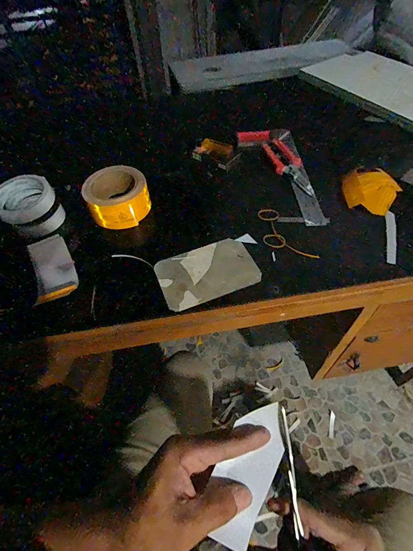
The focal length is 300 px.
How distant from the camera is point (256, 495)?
26.4 centimetres

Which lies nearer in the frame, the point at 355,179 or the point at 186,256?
the point at 186,256

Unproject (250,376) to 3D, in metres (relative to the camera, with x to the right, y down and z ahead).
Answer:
(0.162, 0.373, 1.114)

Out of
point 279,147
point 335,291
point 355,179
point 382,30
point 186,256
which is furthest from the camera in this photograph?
point 382,30

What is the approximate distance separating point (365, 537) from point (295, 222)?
0.414m

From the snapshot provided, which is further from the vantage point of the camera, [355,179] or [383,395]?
[383,395]

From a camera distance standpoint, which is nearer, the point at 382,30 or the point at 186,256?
the point at 186,256

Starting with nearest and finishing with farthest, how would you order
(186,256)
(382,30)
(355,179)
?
(186,256)
(355,179)
(382,30)

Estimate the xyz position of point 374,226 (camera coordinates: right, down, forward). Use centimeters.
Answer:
(28.7, -8.3, 51.4)

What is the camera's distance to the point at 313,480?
0.919 m

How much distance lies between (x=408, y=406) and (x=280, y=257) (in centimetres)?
91.4

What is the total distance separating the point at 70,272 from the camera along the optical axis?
489 millimetres

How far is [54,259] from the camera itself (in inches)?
19.05

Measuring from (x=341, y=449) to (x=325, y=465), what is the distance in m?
0.074

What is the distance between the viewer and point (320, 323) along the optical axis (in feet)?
3.714

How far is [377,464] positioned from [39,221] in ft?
3.763

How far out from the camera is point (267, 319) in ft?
1.546

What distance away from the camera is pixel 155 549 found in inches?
9.03

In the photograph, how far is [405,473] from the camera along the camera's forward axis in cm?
91.7

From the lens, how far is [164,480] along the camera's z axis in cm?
24.7

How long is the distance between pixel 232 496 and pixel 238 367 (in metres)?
0.902

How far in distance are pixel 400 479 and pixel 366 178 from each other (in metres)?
0.925

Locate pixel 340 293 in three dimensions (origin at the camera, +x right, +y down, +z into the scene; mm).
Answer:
(197, 27, 442)
